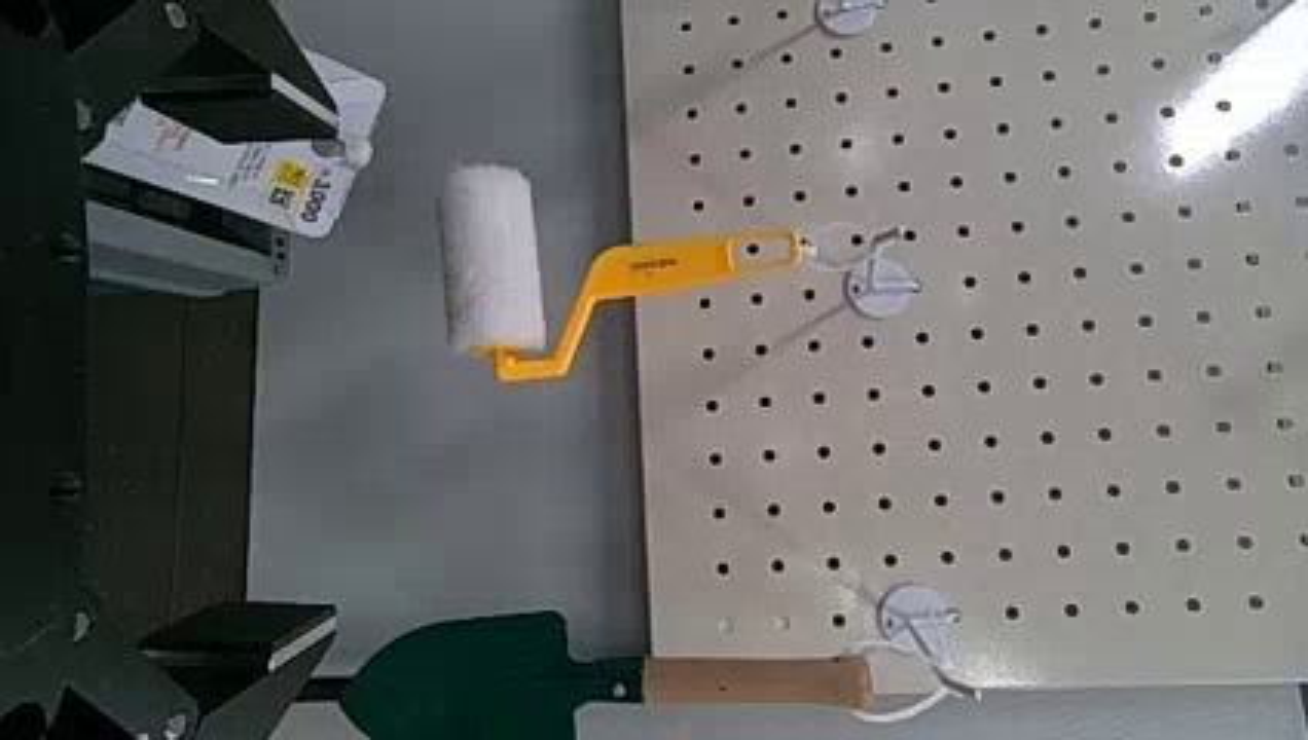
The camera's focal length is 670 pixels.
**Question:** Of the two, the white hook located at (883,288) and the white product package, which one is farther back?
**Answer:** The white hook.

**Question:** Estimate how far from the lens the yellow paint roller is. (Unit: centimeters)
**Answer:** 27.7 centimeters.

